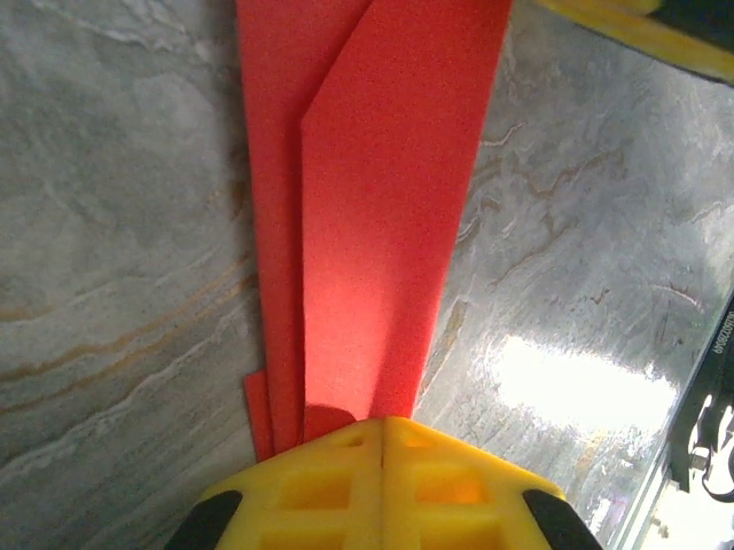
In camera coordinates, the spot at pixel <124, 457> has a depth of 6.2 centimeters.
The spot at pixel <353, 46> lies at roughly 6.9 centimeters from the camera.
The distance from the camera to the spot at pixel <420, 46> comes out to 7.8 centimeters.
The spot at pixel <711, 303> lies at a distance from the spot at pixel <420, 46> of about 31.6 centimeters.
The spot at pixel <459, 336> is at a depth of 11.0 centimeters.
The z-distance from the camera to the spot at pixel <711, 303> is 29.8 centimeters.
